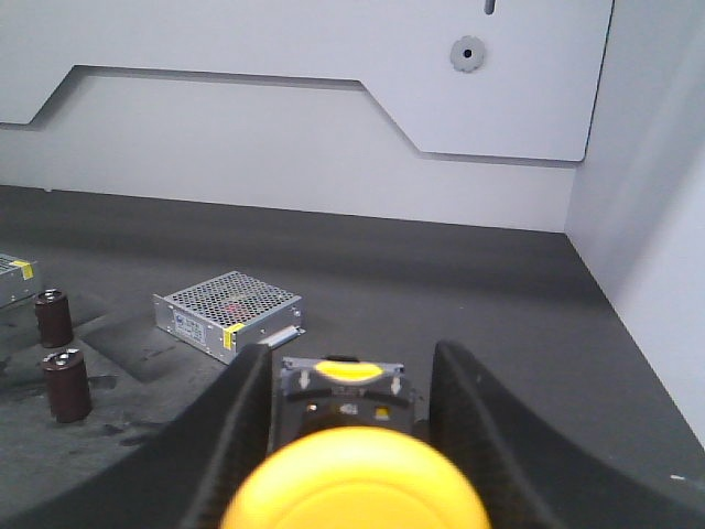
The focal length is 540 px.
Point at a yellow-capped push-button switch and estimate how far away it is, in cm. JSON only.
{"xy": [346, 371], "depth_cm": 11.1}
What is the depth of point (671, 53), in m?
0.586
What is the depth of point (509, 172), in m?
0.943
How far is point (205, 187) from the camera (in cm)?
105.2
